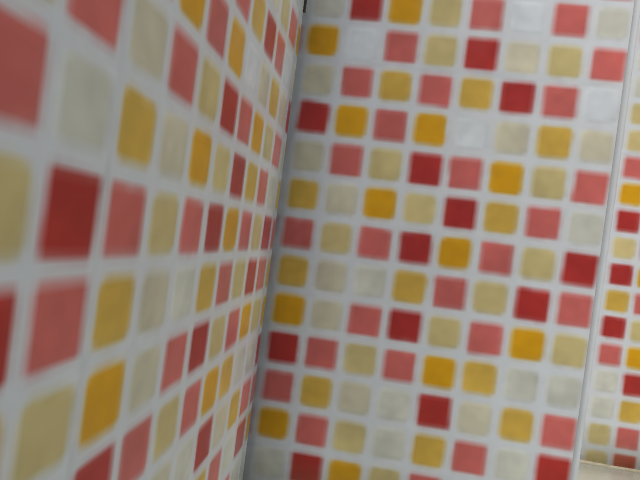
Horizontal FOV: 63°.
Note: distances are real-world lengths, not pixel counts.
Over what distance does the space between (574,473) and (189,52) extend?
1.046ft

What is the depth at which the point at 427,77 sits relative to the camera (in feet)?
1.08

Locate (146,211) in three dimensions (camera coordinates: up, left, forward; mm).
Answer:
(8, 51, 154)

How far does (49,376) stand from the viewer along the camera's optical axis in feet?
0.38

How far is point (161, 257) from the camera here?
0.17m

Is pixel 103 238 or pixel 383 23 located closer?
pixel 103 238

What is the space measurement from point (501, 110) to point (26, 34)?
0.29 meters

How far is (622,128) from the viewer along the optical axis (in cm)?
31.5

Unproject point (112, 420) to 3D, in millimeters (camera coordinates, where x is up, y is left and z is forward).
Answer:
(-52, 60, 150)

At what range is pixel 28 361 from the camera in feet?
0.36

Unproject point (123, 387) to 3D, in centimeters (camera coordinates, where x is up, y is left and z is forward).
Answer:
(-4.4, 5.8, 15.4)

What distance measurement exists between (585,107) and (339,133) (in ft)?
0.50

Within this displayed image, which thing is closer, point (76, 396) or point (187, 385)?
point (76, 396)

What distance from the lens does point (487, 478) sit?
323 mm

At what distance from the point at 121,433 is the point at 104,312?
4.4 centimetres

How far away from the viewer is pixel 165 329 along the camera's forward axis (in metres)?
0.18

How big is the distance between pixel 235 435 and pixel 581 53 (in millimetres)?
311

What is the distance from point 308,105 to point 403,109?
61 mm

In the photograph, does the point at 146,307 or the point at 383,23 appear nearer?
the point at 146,307

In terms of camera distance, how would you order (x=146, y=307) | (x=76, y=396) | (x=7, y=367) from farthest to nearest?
(x=146, y=307)
(x=76, y=396)
(x=7, y=367)

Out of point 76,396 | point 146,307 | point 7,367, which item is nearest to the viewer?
point 7,367

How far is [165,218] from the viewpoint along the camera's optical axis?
168 mm

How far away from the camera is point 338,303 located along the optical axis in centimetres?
33.5
